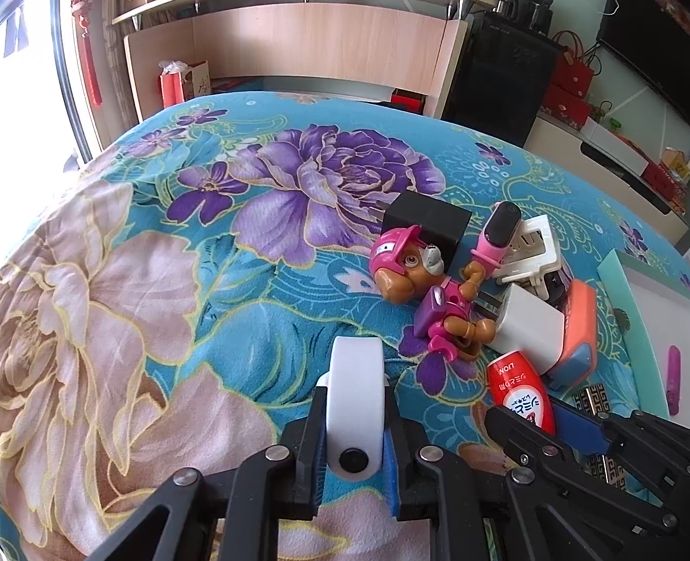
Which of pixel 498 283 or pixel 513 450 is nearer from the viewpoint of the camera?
pixel 513 450

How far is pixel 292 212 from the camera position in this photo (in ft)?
0.687

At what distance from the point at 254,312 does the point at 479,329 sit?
0.115 metres

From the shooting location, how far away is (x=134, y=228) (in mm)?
185

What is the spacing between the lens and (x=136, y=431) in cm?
10.7

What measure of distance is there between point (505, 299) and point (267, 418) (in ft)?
0.469

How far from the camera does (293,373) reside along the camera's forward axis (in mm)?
135

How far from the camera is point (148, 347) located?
0.134 metres

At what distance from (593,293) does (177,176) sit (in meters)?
0.322

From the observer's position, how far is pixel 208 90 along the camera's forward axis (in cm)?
107.3

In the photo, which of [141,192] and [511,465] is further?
[141,192]

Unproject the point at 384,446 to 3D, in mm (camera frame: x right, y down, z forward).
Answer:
(12, 53, 85)

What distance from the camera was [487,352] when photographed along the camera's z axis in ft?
0.505

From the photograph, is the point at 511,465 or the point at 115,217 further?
the point at 115,217

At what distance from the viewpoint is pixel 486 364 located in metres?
0.149

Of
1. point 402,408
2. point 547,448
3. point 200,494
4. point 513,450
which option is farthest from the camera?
point 402,408

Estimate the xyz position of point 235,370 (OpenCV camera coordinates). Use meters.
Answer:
(-0.053, 0.042, 0.133)

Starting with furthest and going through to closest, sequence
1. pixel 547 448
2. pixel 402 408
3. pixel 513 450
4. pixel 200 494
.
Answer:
pixel 402 408, pixel 513 450, pixel 547 448, pixel 200 494

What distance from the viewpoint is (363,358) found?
10.6cm

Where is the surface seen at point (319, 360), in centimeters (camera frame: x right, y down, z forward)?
(-1.2, 3.8, 14.1)

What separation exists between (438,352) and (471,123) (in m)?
1.243

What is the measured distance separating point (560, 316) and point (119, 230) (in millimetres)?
309

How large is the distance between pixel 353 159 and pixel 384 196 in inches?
2.39
